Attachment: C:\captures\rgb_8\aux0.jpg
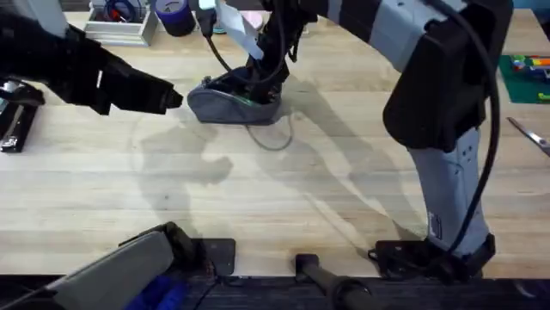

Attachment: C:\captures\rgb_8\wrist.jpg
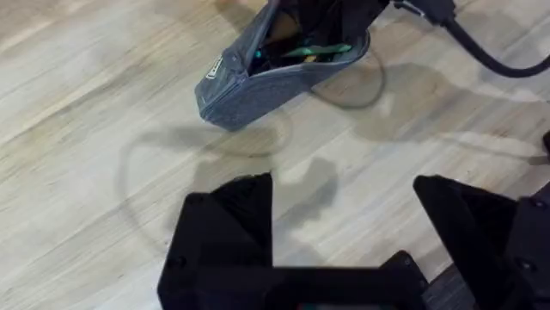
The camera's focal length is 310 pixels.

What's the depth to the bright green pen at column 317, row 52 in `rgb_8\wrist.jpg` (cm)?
39.6 centimetres
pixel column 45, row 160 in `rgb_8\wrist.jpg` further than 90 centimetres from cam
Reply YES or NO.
NO
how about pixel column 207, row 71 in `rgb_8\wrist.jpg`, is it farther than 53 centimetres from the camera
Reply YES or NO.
NO
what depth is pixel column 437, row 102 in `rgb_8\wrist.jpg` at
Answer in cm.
47.7 centimetres
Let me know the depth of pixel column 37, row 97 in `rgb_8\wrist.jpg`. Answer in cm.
38.4 centimetres
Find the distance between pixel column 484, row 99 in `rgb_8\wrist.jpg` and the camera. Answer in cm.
49.1 centimetres
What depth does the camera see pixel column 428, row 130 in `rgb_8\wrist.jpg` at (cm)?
47.5 centimetres
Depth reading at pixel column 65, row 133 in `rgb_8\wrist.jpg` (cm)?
38.9 centimetres
